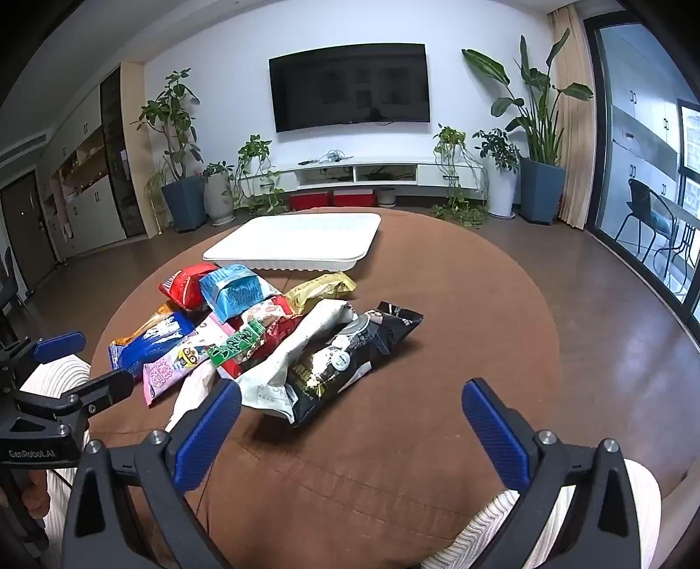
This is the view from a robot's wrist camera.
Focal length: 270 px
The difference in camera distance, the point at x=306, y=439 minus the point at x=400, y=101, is -140 centimetres.
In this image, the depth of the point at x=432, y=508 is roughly 13 centimetres.
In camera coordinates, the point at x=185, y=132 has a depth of 168 centimetres.
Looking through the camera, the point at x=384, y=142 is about 182 centimetres away.
